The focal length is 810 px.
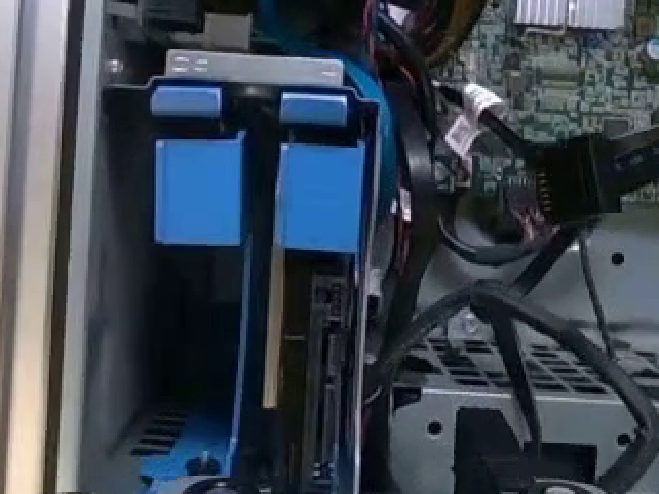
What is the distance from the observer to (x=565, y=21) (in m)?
0.324

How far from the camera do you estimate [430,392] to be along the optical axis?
26.4 cm

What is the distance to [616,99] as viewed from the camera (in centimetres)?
33.3

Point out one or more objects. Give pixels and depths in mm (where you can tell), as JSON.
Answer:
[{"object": "black flat wire connector", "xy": [563, 179]}, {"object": "disk", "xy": [321, 353], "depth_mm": 209}]

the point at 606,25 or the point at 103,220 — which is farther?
the point at 606,25

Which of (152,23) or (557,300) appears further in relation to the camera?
(557,300)

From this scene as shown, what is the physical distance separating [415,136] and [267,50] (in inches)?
2.41

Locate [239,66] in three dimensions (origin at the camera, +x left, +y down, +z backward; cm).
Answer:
(2.2, -4.4, -19.6)

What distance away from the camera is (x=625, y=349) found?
13.76 inches

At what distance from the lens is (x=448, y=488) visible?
26.7 cm

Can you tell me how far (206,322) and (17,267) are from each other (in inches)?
3.51

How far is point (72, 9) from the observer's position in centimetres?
18.1

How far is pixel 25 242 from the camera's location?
0.355 meters

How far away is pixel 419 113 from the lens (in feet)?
0.872

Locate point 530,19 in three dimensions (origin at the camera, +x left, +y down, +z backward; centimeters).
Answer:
(-8.1, -9.2, -32.4)

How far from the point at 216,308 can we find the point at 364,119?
0.549 ft

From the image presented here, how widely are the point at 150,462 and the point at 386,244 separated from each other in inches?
3.74

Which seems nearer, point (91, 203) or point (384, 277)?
point (91, 203)
